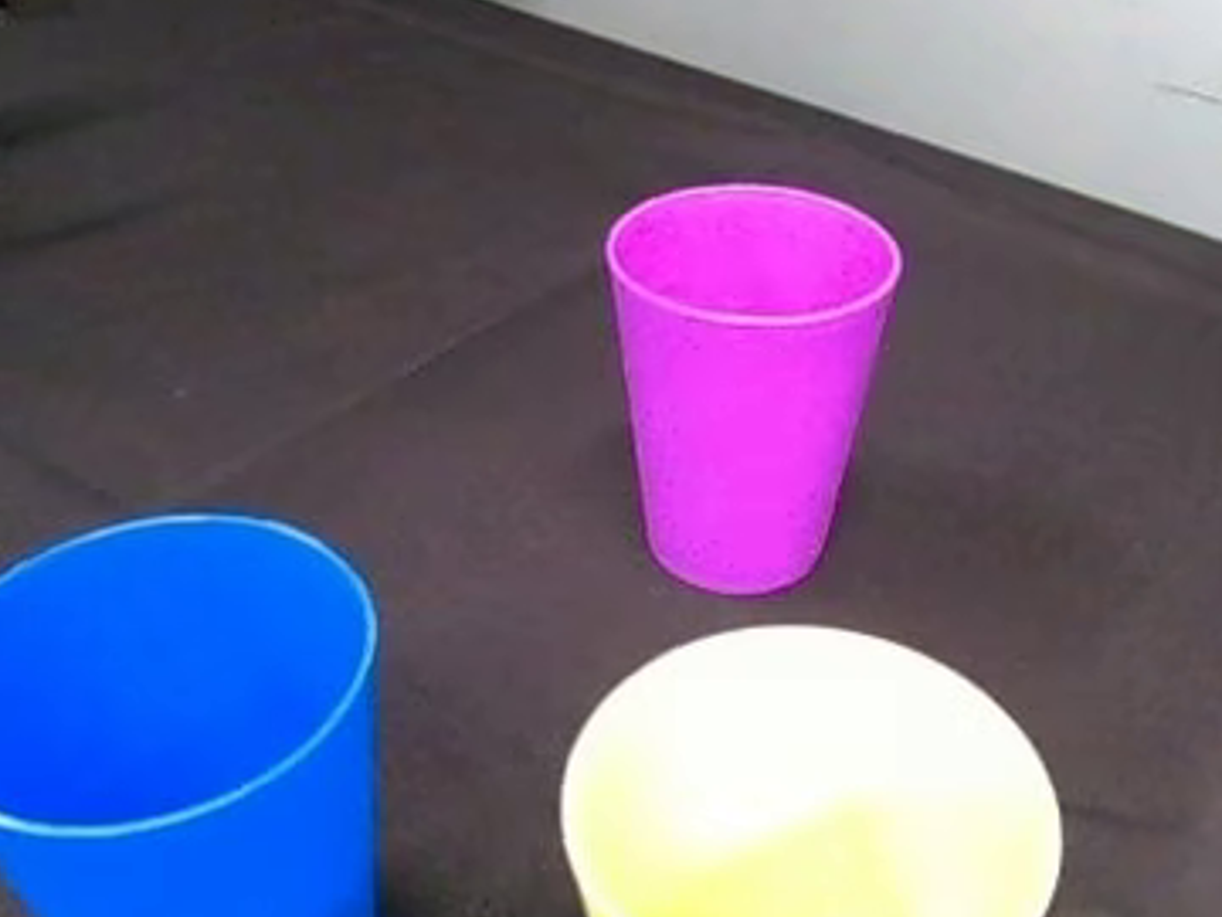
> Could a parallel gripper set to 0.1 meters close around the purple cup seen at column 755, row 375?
Yes.
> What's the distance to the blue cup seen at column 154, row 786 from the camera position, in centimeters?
24 centimeters.
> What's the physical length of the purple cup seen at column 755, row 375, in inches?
Around 4 inches, longest side.
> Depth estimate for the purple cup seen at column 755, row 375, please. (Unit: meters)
0.27 meters.
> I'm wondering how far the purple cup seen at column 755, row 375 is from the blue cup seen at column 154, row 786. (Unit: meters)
It comes to 0.14 meters.
